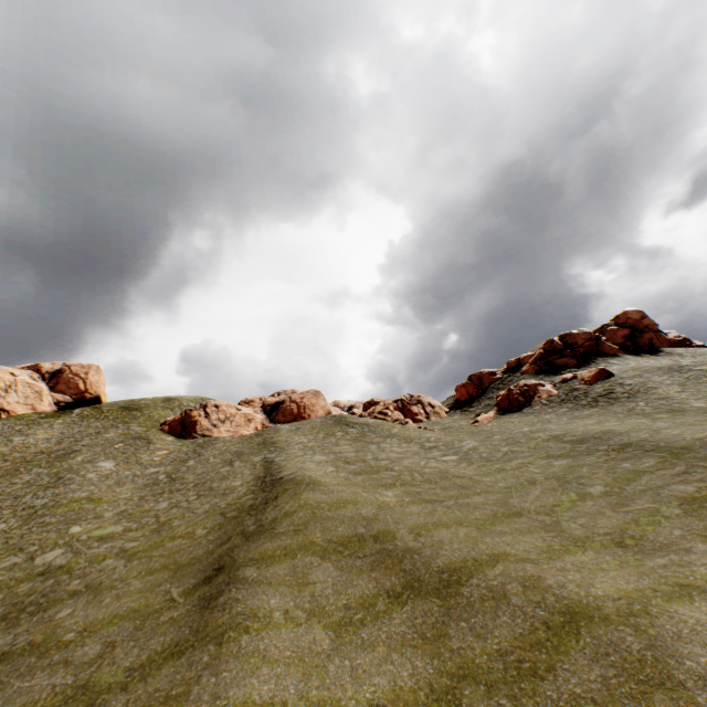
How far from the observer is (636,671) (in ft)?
21.6

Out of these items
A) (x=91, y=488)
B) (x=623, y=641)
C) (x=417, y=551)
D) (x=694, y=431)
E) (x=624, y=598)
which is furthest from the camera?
(x=91, y=488)

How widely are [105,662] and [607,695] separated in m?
12.3

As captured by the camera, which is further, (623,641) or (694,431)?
(694,431)

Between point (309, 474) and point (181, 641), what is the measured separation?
1192 centimetres

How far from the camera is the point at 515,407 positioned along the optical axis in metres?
40.0

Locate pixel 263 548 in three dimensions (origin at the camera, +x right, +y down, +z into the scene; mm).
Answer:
(-3524, 7631, 13836)

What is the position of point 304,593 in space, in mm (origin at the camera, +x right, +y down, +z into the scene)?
(-1544, 7546, 11102)

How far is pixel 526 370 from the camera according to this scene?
47.6 metres

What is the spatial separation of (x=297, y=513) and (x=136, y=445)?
35.3 meters

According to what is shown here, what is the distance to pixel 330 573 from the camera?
39.0 feet

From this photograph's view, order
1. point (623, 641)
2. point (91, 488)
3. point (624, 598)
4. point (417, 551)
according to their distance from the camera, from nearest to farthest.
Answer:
1. point (623, 641)
2. point (624, 598)
3. point (417, 551)
4. point (91, 488)

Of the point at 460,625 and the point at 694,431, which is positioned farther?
the point at 694,431

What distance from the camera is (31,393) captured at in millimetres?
61531

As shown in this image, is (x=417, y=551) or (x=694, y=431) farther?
(x=694, y=431)

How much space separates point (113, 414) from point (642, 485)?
6897 cm

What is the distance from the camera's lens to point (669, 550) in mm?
10297

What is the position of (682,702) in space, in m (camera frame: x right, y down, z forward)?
(5.51, 5.84, 5.93)

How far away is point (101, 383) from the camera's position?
232ft

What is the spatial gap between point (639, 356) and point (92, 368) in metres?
91.2

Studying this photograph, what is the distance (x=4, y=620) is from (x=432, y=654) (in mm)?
16683

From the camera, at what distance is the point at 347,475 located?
885 inches

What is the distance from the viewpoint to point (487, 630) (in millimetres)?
8523
